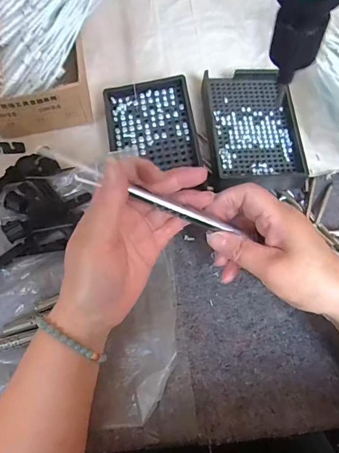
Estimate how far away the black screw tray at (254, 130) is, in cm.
37.6
